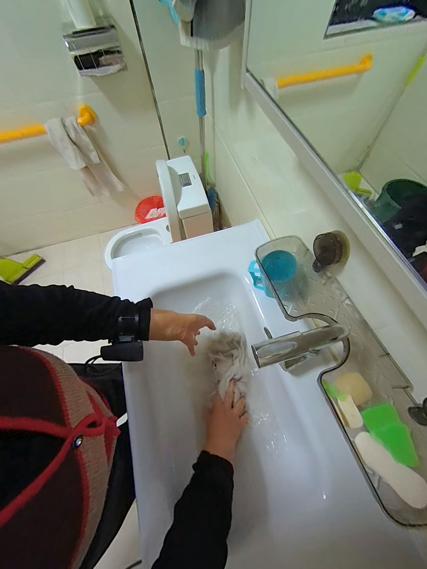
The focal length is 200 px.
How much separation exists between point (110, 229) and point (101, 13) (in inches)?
48.94

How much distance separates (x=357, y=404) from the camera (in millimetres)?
303

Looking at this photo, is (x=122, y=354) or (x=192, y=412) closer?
(x=122, y=354)

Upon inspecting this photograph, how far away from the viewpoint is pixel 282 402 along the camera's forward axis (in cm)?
51.9

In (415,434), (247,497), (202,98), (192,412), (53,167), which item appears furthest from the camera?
(53,167)

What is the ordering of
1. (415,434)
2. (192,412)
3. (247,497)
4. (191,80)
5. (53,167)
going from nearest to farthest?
(415,434) → (247,497) → (192,412) → (191,80) → (53,167)

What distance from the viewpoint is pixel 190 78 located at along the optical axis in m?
0.89

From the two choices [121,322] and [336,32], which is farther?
[336,32]

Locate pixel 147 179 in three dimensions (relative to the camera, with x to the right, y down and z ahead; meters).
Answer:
(-0.481, -0.767, 1.484)

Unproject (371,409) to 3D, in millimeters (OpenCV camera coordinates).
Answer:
(233, 185, 300)

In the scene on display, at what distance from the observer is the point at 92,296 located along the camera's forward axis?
360mm

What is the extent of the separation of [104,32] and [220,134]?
56.4cm

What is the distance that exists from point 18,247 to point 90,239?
1.766 ft

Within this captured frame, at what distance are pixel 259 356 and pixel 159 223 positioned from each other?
1212mm

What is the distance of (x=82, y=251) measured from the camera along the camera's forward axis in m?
1.90

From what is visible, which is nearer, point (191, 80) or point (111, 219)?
point (191, 80)

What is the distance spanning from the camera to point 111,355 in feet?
1.20

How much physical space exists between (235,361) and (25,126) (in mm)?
1487

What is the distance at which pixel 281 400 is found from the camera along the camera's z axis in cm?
52.4

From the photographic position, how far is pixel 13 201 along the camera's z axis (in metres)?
1.41

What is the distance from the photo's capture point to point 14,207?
145.5 cm

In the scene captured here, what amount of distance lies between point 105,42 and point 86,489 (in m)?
1.38

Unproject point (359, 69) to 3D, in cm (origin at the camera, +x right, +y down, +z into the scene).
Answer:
(118.8, -175.4, 165.6)
